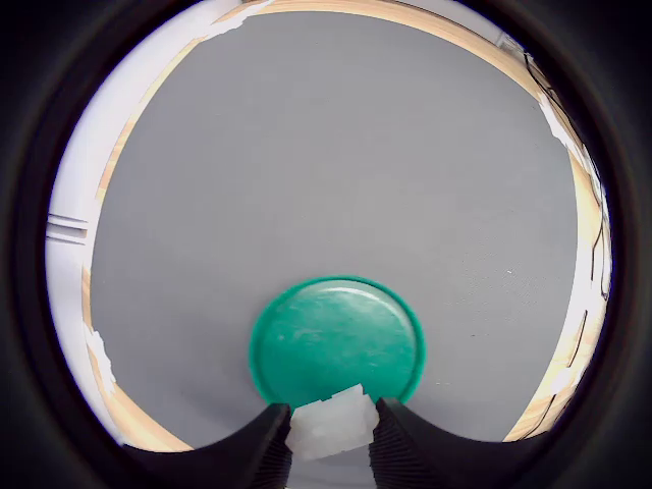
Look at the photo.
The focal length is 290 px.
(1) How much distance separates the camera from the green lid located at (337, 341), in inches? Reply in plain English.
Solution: 5.0 inches from the camera.
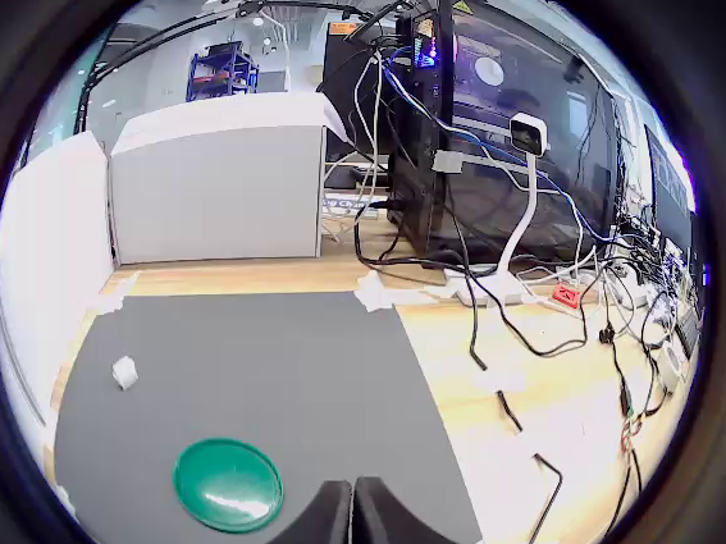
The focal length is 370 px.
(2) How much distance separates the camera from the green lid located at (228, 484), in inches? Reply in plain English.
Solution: 7.6 inches from the camera.
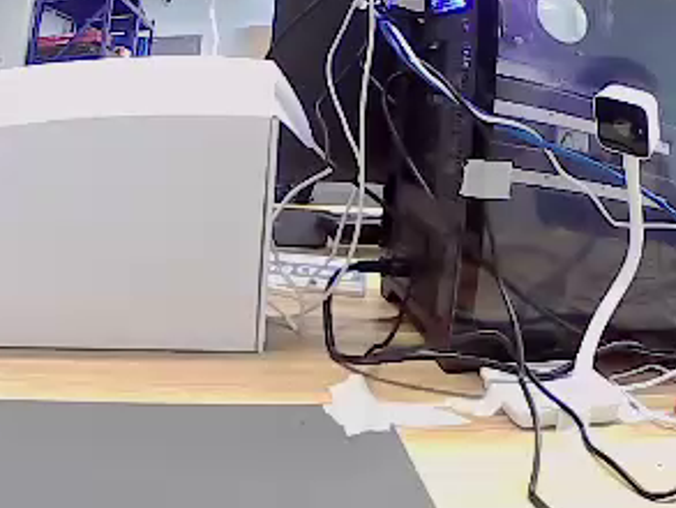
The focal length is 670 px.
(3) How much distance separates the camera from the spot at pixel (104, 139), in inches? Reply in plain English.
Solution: 18.0 inches from the camera.
